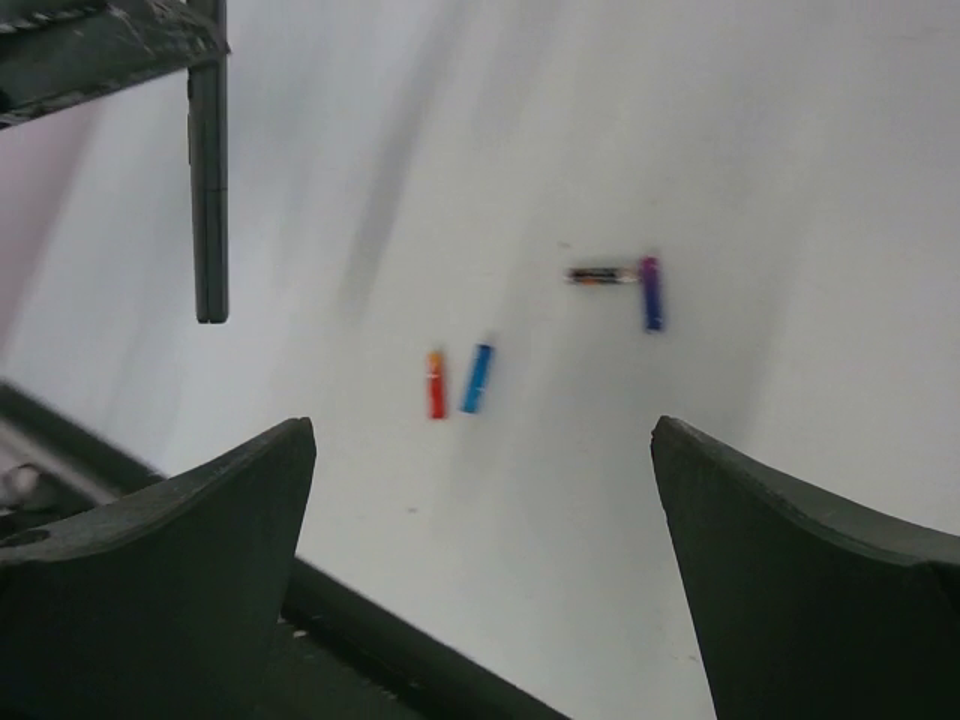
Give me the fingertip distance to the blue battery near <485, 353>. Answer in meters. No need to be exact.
around 0.21 meters
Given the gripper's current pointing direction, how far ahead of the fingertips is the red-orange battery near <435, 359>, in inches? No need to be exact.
around 6 inches
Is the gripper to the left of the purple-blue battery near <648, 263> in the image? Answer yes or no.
yes
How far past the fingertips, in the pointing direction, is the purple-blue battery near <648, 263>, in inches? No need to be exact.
around 7 inches
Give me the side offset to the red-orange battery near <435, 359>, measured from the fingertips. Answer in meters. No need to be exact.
left by 0.03 meters
